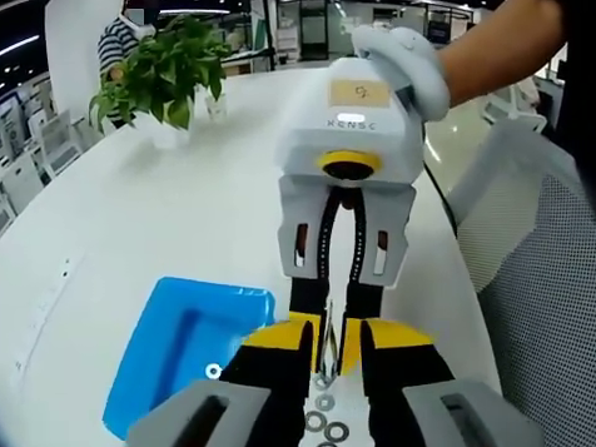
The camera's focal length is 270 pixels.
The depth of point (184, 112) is 538 millimetres.
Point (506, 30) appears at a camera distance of 136 millimetres.
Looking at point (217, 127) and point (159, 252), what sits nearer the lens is point (159, 252).
